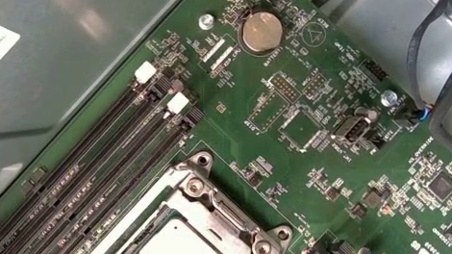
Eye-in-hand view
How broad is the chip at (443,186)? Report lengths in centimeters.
1.2 cm
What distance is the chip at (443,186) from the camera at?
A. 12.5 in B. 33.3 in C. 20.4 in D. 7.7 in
D
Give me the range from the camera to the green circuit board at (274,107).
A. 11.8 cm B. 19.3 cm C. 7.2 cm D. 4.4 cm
B
